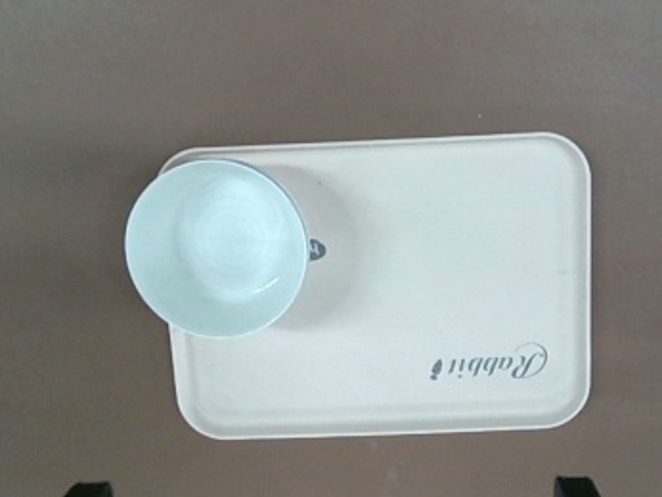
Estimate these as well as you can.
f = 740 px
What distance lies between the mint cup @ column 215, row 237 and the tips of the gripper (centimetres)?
37.4 cm
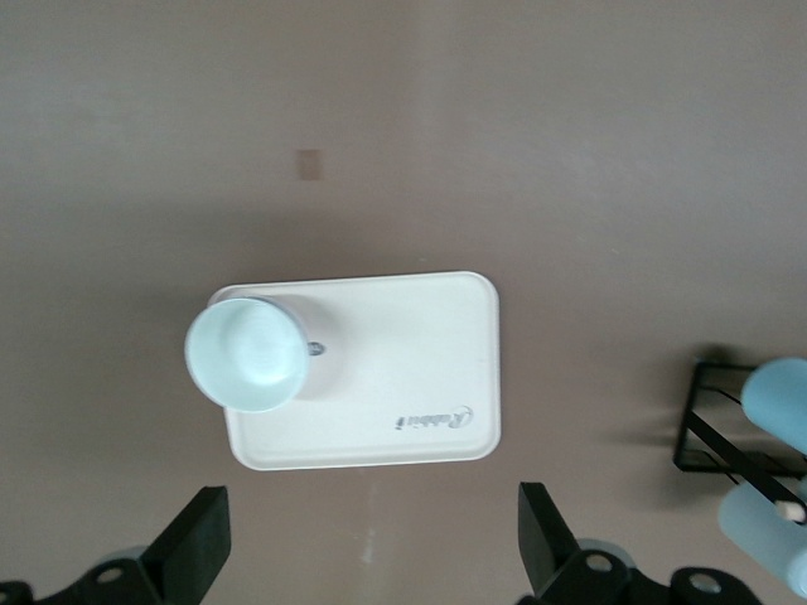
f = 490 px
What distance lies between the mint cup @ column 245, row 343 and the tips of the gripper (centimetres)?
39.0 cm
